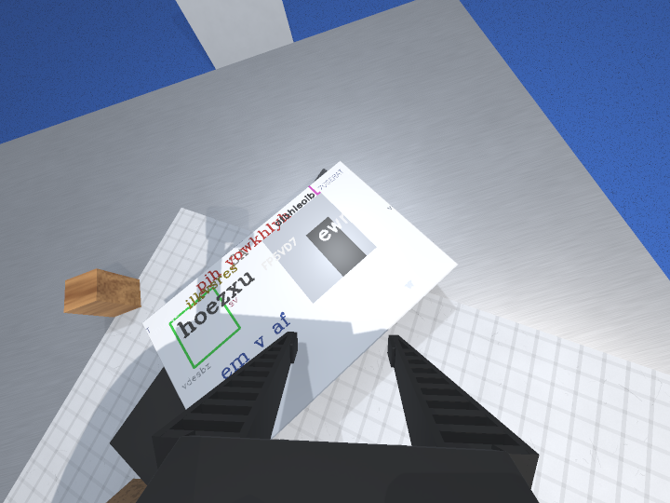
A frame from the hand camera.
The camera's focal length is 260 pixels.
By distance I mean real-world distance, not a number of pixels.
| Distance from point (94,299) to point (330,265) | 0.218 m |
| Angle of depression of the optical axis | 69° |
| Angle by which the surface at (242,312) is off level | 0° |
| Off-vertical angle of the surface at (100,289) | 3° |
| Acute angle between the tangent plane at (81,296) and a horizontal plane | 0° |
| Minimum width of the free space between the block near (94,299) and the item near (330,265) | 0.072 m |
